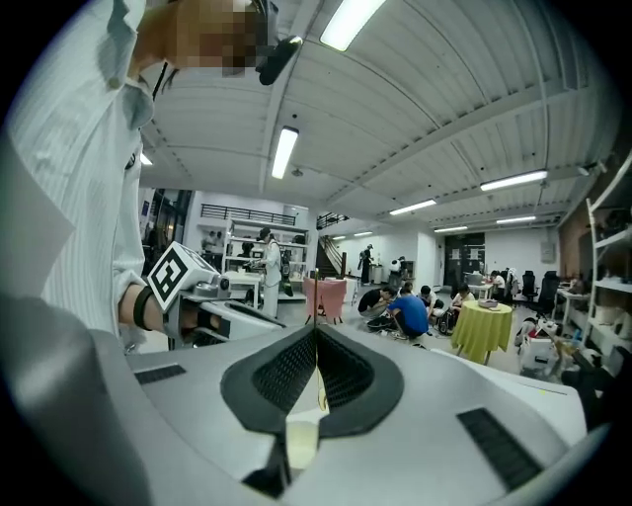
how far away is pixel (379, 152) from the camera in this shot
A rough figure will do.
Roughly 215cm from the viewpoint.
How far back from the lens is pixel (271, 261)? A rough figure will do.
Roughly 248cm.
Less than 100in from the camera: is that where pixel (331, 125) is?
yes
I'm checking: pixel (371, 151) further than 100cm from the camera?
yes
